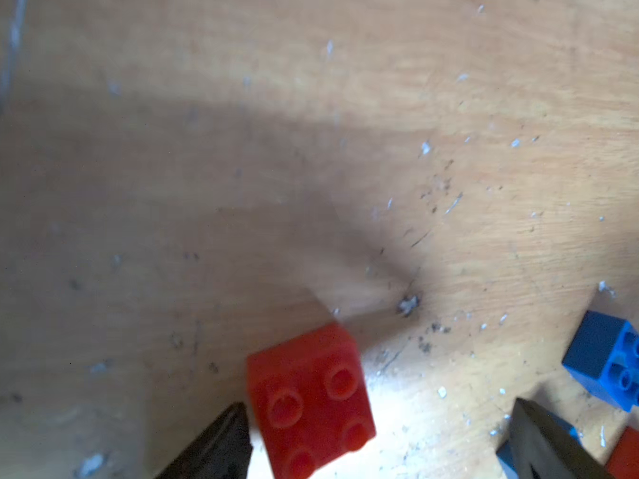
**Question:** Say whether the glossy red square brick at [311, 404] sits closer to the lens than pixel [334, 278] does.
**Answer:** yes

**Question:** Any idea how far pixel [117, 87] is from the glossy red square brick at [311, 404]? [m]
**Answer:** Estimated: 0.094 metres.

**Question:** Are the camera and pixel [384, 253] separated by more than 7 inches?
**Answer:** no

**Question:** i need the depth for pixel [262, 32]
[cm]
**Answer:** The depth is 10.0 centimetres.

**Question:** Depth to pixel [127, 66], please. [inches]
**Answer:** Pixel [127, 66] sits about 3.7 inches away.

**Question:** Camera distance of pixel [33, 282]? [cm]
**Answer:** Somewhere near 9.3 centimetres.

